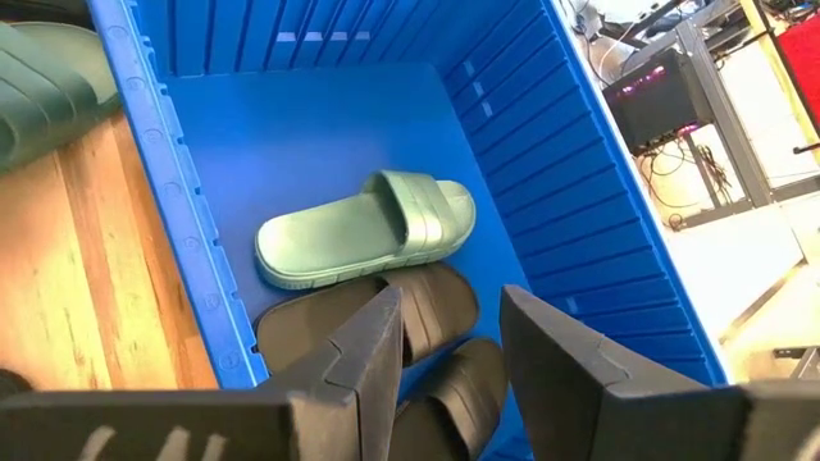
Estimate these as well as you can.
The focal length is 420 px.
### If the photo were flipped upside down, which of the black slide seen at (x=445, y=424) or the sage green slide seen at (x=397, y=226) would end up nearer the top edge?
The black slide

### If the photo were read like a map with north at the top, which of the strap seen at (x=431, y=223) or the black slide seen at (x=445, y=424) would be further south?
The black slide

